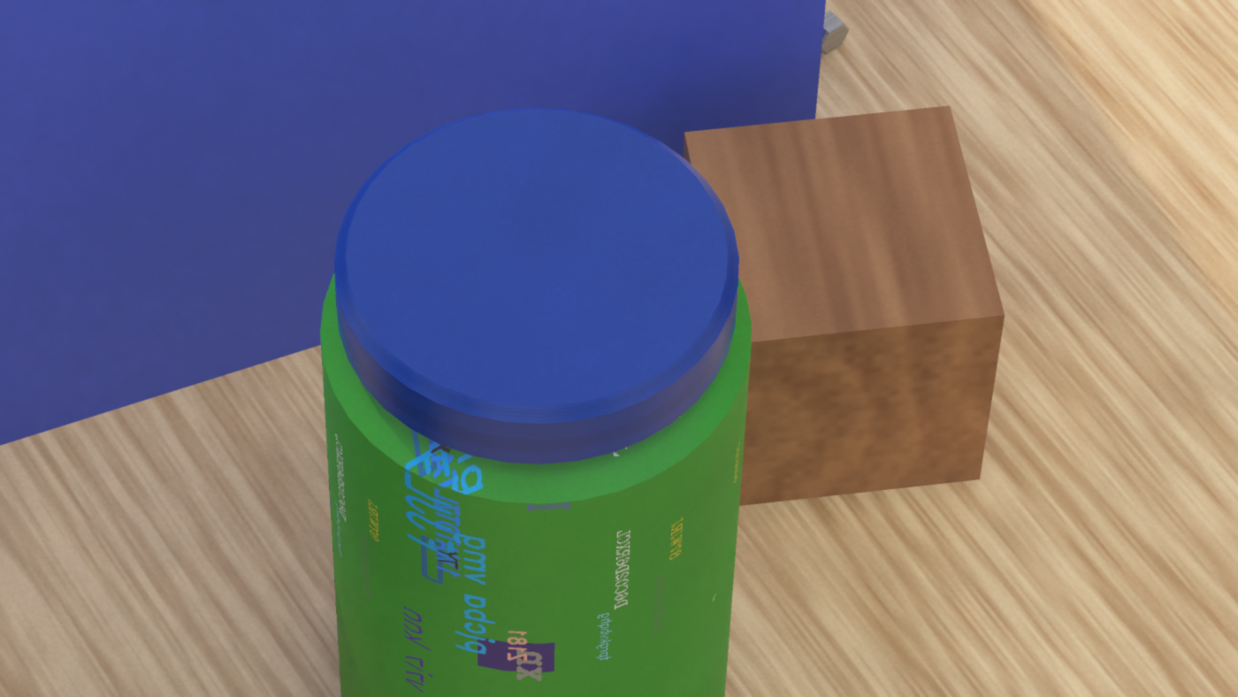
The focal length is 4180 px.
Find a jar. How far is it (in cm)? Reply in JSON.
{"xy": [535, 416], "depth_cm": 67.2}
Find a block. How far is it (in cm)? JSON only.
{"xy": [858, 302], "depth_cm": 80.8}
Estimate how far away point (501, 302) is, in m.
0.684
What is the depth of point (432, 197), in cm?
69.8
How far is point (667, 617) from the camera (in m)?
0.726
